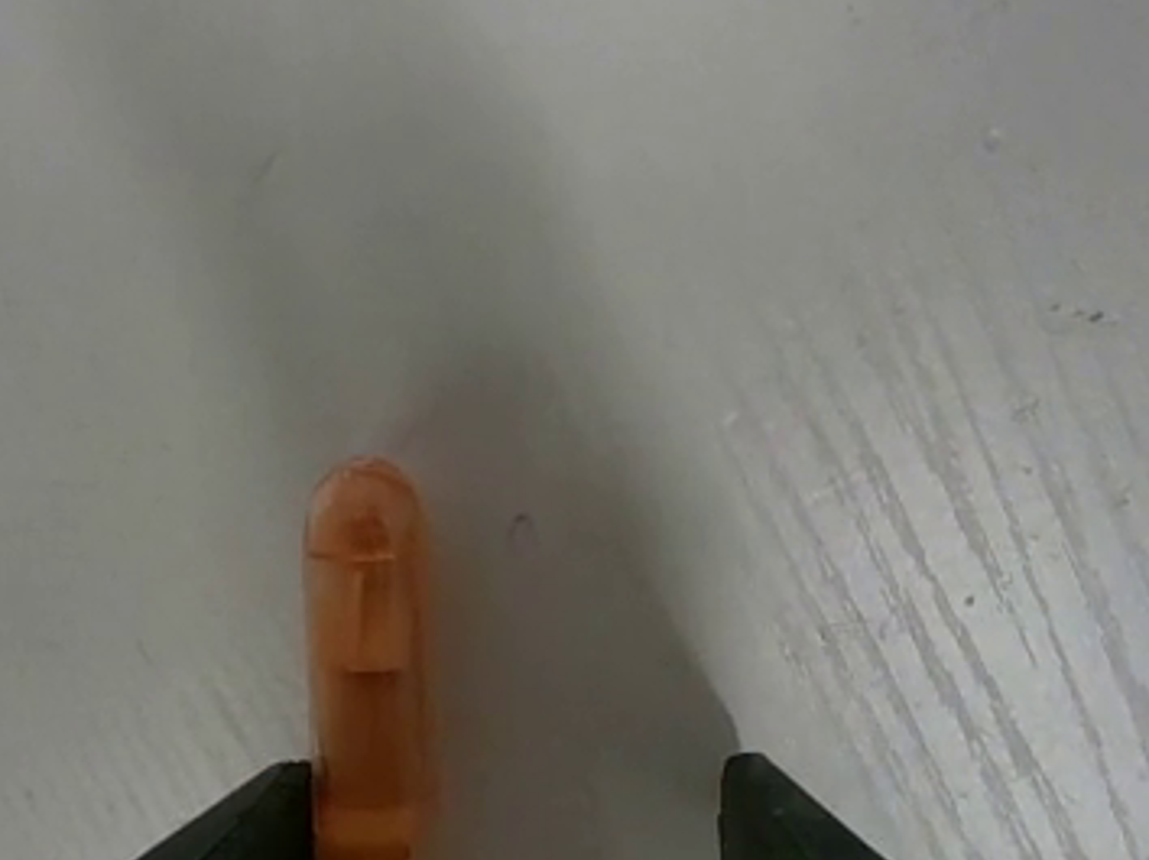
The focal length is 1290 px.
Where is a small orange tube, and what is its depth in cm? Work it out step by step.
Pixel: (368, 537)
Opposite edges: (316, 854), (417, 850)
Apparent size = √((417 − 316)² + (854 − 850)²) = 101 px
Physical size ≈ 1.1 cm
Depth = focal length × physical size ÷ apparent size = 1290 × 1.1 ÷ 101 = 14.0 cm
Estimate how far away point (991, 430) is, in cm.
14.3
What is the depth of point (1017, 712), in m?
0.15
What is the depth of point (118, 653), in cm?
15.1
